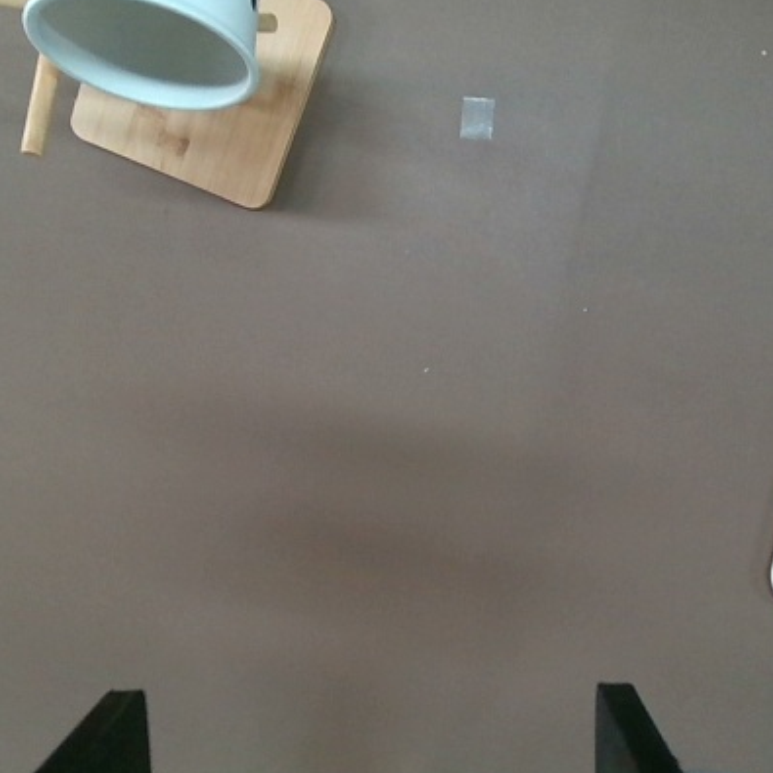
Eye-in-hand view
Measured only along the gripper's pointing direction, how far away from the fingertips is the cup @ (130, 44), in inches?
8.6 inches along the approach axis.
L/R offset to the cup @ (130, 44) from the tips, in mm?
Close to 132 millimeters left.
